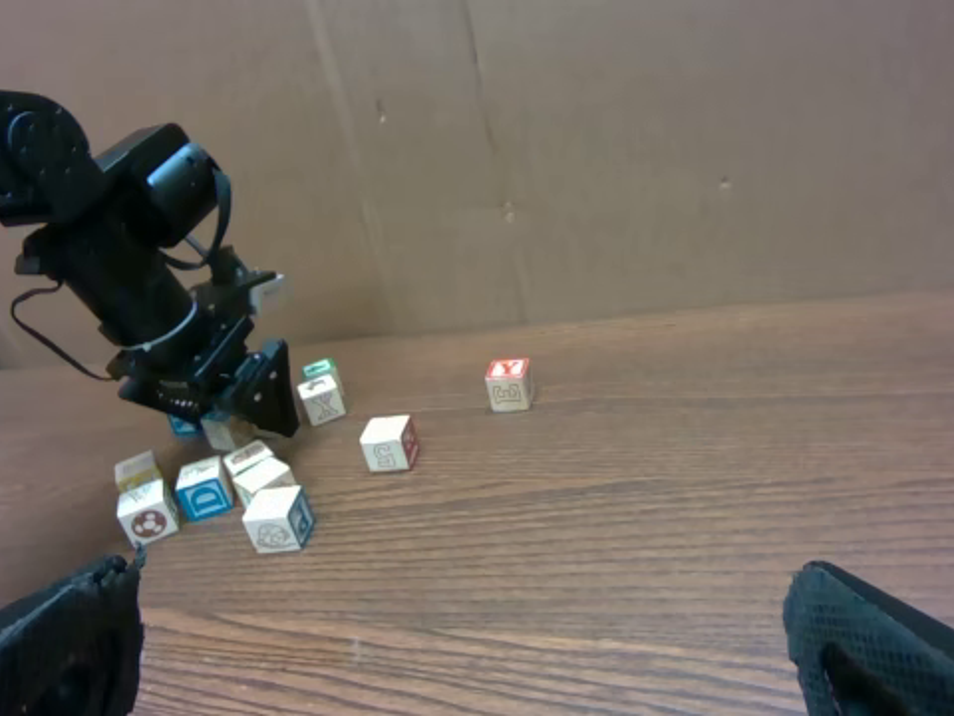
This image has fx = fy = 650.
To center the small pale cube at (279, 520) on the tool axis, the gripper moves 12.4cm left and 18.4cm down.
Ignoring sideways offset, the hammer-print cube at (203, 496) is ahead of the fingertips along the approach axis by 29.7cm.
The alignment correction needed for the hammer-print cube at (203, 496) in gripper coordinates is 19.6cm left and 20.7cm down.
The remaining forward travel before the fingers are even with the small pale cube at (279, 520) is 24.4cm.
